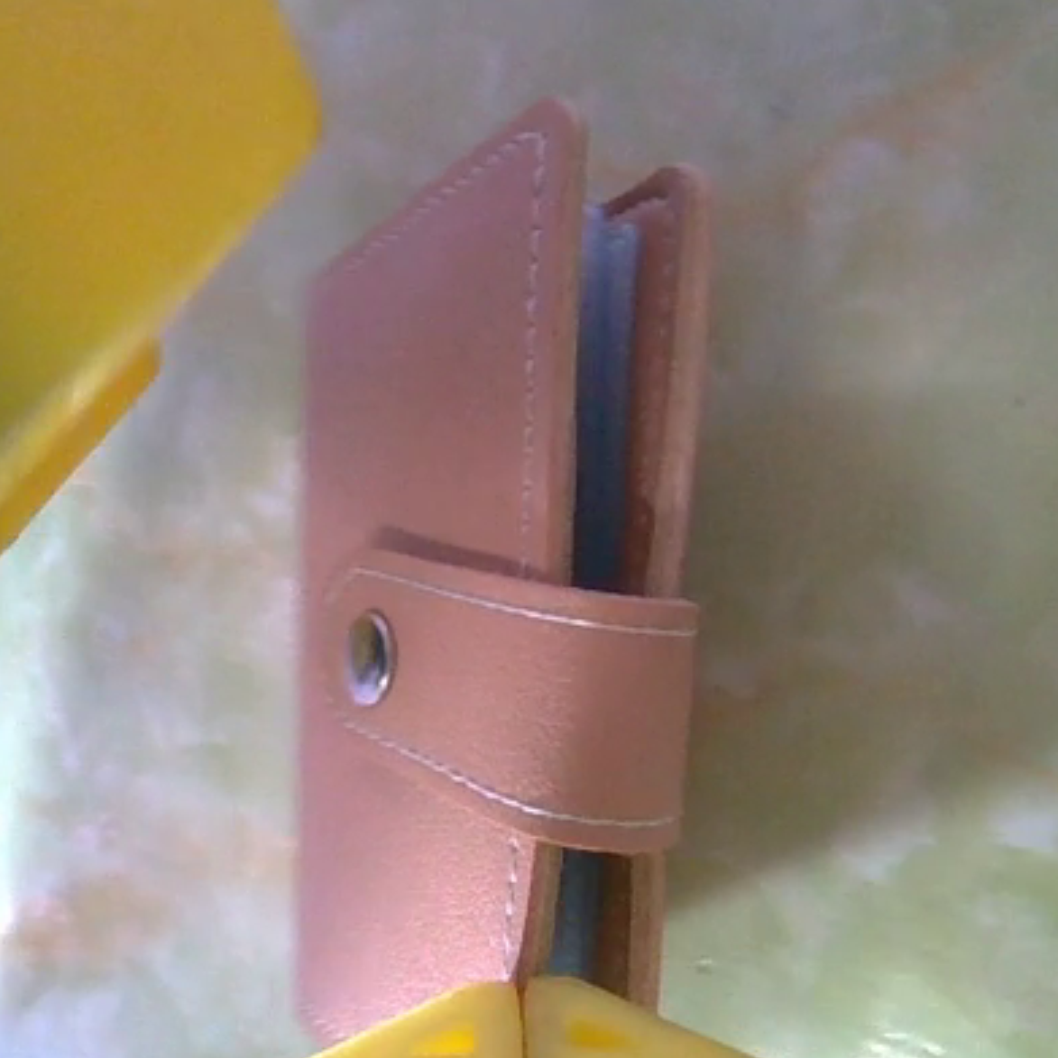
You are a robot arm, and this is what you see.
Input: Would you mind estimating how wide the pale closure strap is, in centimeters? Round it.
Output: 2
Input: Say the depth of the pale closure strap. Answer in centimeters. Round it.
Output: 9
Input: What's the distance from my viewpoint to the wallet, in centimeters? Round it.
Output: 10
